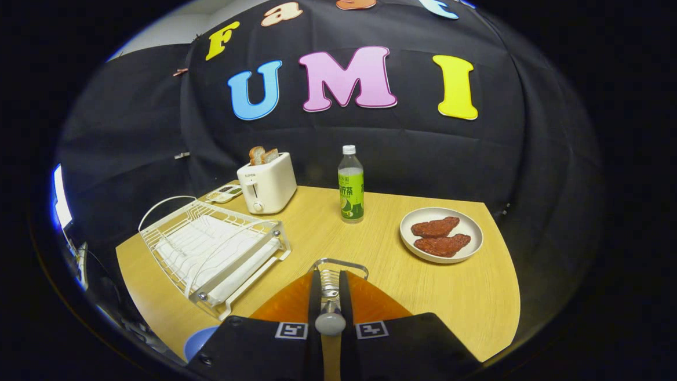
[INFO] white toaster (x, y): (267, 184)
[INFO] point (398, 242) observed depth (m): 0.387
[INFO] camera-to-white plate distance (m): 0.367
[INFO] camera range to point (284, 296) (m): 0.095
